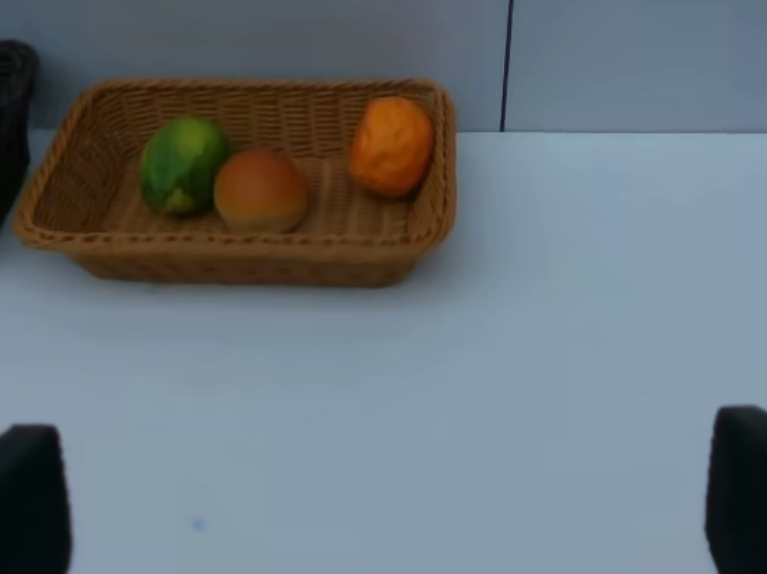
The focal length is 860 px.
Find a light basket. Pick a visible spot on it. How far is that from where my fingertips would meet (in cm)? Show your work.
Where the fingertips would meet: at (390, 462), depth: about 12.0 cm
Light basket: at (246, 254), depth: about 55.0 cm
Ahead = object depth - fingertip depth = 55.0 - 12.0 = 43.0 cm
Right of the fingertips: about -7.5 cm
Down from the fingertips: about -2.1 cm
Straight-line distance = sqrt(ahead^2 + right^2 + down^2) = sqrt(43.0^2 + (-7.5)^2 + (-2.1)^2) = 43.7 cm
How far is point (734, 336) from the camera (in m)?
0.554
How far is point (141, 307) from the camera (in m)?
0.613
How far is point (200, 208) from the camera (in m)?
0.641
